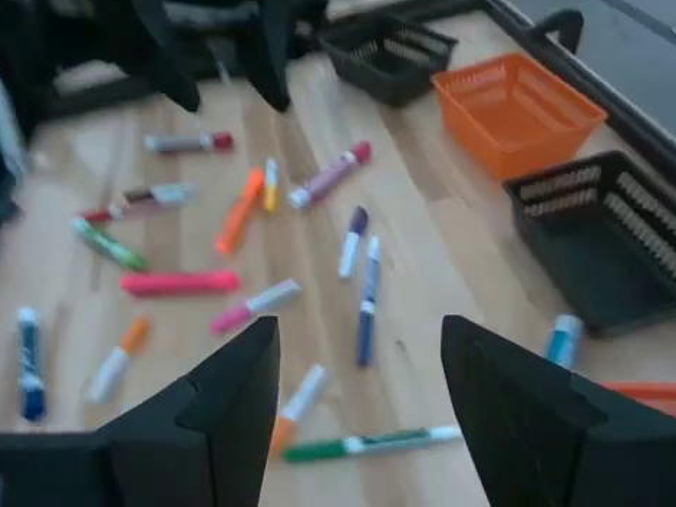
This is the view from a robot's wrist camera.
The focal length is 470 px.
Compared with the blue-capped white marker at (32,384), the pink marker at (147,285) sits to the right in the photo.
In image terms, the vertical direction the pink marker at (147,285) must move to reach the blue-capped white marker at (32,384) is down.
